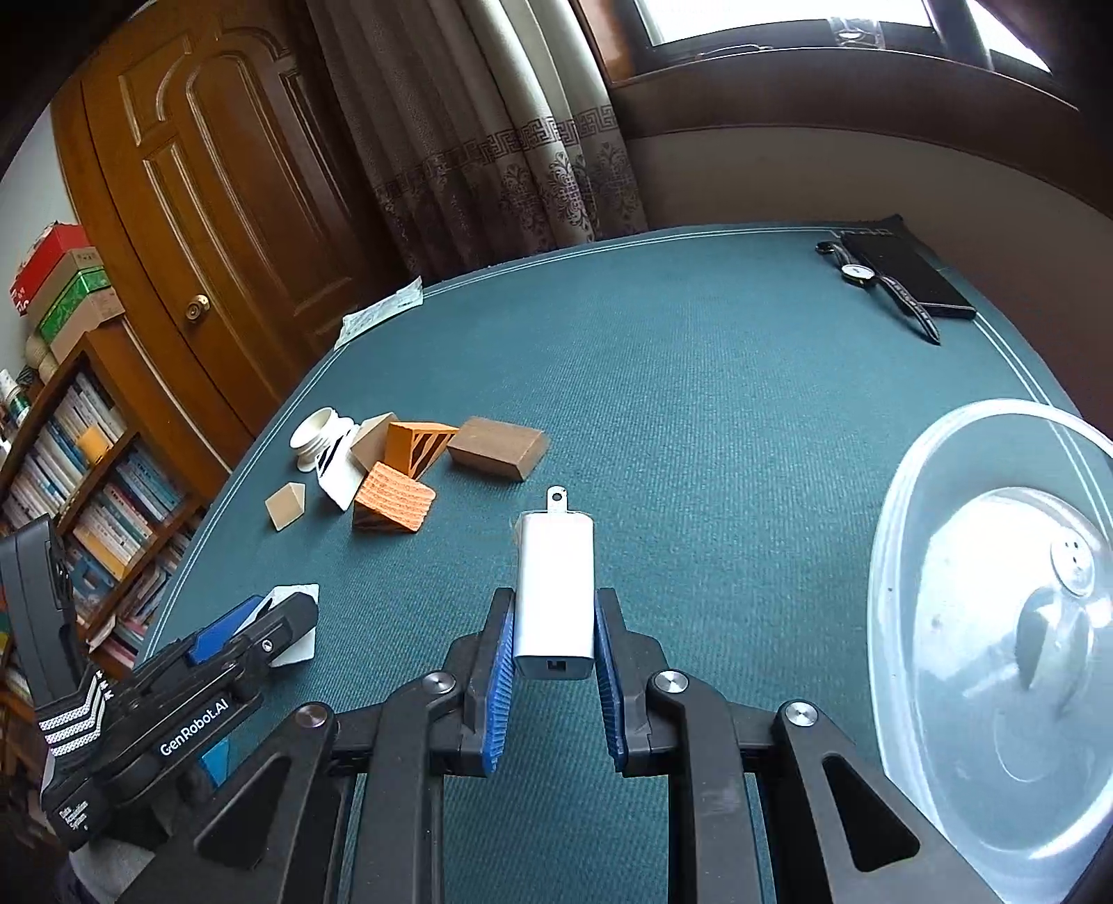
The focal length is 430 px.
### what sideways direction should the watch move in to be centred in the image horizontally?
left

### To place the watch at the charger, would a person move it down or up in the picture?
down

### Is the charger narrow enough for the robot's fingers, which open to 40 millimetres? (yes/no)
yes

